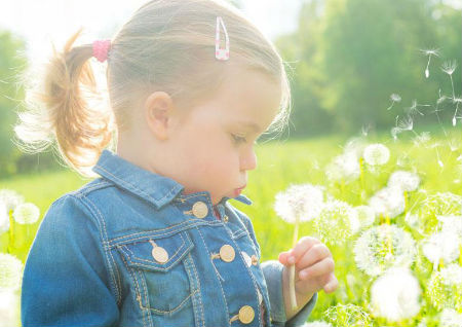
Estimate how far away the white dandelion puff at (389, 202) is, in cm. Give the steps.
Edge pixels: (368, 202), (405, 202)
Actual size ≈ 4.5 cm
Apparent size = 405 - 368 = 37 px
Focal length ≈ 810 px
Distance from the camera = focal length × actual size / apparent size = 810 × 4.5 / 37 = 98.5 cm
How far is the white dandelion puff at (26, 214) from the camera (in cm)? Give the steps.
Edge pixels: (12, 213), (40, 213)
Actual size ≈ 3.7 cm
Apparent size = 40 - 12 = 28 px
Distance from the camera = focal length × actual size / apparent size = 810 × 3.7 / 28 = 107.0 cm
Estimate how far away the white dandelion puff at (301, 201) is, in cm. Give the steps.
Edge pixels: (273, 204), (323, 204)
Actual size ≈ 6.0 cm
Apparent size = 323 - 273 = 50 px
Distance from the camera = focal length × actual size / apparent size = 810 × 6.0 / 50 = 97.2 cm
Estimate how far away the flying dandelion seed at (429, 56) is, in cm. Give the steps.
Edge pixels: (423, 49), (428, 78)
Actual size ≈ 3.1 cm
Apparent size = √((428 - 423)² + (78 - 49)²) = 29 px
Distance from the camera = focal length × actual size / apparent size = 810 × 3.1 / 29 = 86.6 cm
